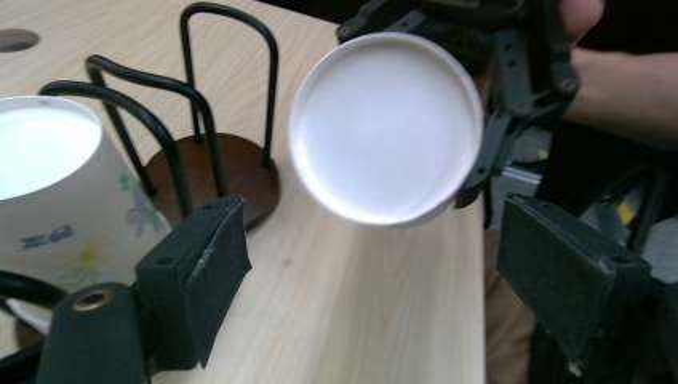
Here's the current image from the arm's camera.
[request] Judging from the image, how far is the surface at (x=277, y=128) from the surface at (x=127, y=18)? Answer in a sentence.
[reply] The vector from the surface at (x=277, y=128) to the surface at (x=127, y=18) has a length of 26.6 cm.
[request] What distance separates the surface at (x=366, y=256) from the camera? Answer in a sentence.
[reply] Relative to the camera, the surface at (x=366, y=256) sits at a depth of 27.0 cm.
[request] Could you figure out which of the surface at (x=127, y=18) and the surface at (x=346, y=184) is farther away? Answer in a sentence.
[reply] Seen from the camera, of the surface at (x=127, y=18) and the surface at (x=346, y=184) the further one is the surface at (x=127, y=18).
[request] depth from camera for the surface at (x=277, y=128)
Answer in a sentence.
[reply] The distance between the lens and the surface at (x=277, y=128) is 34.6 cm.
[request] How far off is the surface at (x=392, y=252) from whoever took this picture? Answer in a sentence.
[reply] The camera sees the surface at (x=392, y=252) at a depth of 27.7 cm.
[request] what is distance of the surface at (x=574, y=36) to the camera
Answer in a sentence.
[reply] The distance between the lens and the surface at (x=574, y=36) is 16.0 cm.
